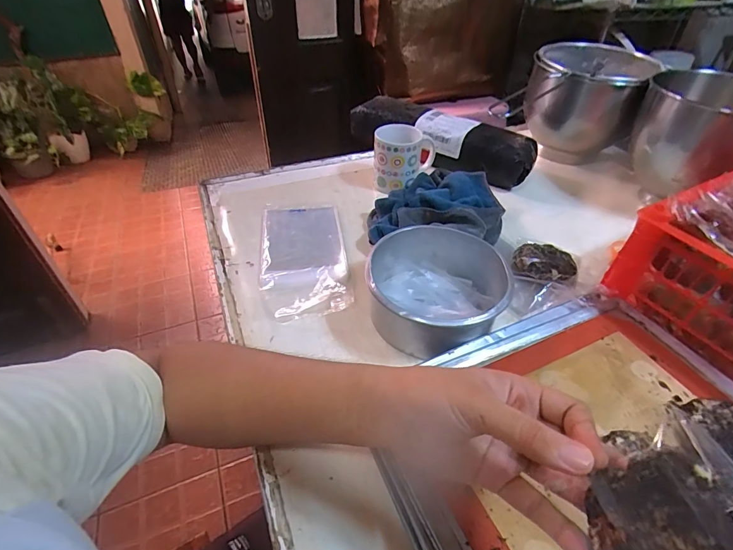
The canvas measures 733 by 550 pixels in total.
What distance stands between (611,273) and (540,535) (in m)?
0.319

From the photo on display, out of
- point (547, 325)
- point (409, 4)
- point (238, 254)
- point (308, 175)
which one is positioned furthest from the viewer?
point (409, 4)

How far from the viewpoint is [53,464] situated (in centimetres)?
23.8

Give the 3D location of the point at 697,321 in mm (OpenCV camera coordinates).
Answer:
(353, 50, 418)

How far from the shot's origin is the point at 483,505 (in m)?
0.300

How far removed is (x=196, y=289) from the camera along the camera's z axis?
5.717 ft

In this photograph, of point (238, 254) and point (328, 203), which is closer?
point (238, 254)

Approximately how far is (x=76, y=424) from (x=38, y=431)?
23mm

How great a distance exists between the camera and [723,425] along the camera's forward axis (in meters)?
0.338

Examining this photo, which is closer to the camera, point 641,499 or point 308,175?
point 641,499

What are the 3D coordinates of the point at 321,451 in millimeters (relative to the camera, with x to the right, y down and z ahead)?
(-41, 163, 363)

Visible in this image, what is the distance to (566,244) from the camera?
611mm

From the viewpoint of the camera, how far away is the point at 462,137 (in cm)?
73.5

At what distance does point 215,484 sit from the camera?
110.9cm

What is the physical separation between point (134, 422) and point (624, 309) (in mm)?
510

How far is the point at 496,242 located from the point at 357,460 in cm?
37.9

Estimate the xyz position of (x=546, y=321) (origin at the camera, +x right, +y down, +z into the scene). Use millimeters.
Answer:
(202, 51, 439)

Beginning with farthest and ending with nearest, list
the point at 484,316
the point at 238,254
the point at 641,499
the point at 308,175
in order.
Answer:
the point at 308,175, the point at 238,254, the point at 484,316, the point at 641,499

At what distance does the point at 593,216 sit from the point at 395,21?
977mm

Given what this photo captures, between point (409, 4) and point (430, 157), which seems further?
point (409, 4)

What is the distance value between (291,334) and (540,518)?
311 millimetres

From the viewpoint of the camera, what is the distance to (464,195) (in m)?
0.608

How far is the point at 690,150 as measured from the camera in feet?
2.040
